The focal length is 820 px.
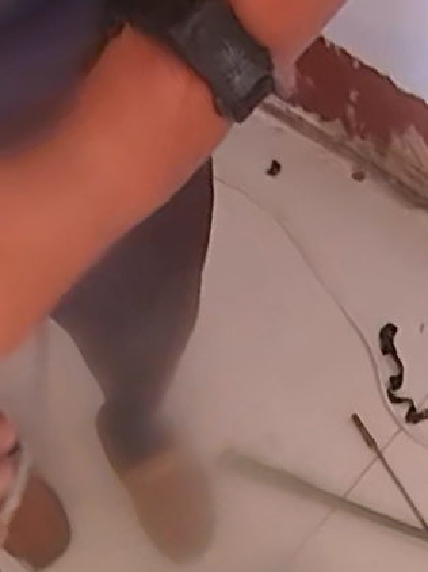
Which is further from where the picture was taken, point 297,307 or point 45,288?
point 297,307

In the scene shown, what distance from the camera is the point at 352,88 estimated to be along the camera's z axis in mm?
1289

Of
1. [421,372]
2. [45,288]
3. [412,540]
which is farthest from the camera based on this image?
[421,372]

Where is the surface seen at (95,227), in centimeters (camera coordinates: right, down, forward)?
(-4.5, -2.2, 32.6)

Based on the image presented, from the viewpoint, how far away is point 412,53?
3.767 ft

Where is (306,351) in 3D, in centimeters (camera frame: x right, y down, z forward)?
(13.6, 9.7, 119.6)

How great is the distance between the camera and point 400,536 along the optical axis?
1055 mm

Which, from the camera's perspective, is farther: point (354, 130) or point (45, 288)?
point (354, 130)

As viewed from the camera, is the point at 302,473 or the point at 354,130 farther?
the point at 354,130

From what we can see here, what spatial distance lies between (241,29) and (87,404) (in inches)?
35.29

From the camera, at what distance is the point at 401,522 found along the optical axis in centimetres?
106.6

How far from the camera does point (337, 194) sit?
133.6cm

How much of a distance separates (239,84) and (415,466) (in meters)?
0.88

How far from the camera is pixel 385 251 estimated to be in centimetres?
128.4

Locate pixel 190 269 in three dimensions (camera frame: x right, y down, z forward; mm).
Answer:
(-20, -13, 739)

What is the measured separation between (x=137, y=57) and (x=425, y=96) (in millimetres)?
935

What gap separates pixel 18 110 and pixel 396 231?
36.91 inches

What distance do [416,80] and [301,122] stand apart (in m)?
0.28

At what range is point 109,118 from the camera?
32.2 cm

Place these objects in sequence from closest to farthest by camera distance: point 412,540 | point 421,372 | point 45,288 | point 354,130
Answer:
point 45,288
point 412,540
point 421,372
point 354,130

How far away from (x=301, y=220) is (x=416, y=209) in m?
0.19

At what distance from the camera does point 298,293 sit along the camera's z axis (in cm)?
124.2

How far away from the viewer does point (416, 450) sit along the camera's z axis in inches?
43.55
